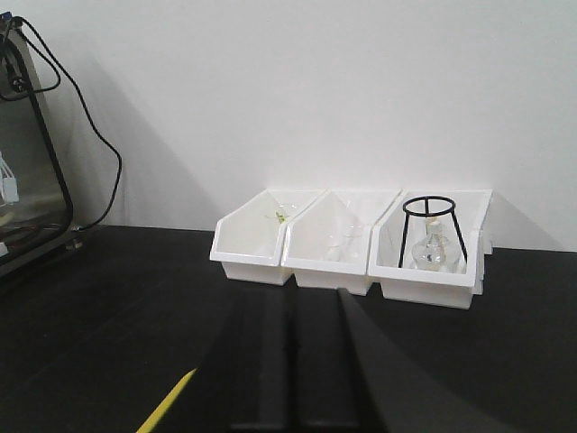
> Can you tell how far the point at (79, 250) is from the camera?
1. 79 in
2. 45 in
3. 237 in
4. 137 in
2
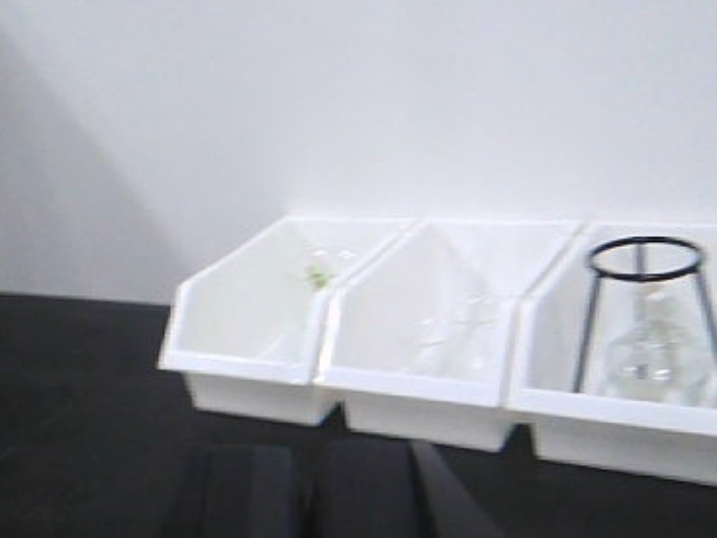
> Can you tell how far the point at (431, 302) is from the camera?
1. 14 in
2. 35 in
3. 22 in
2
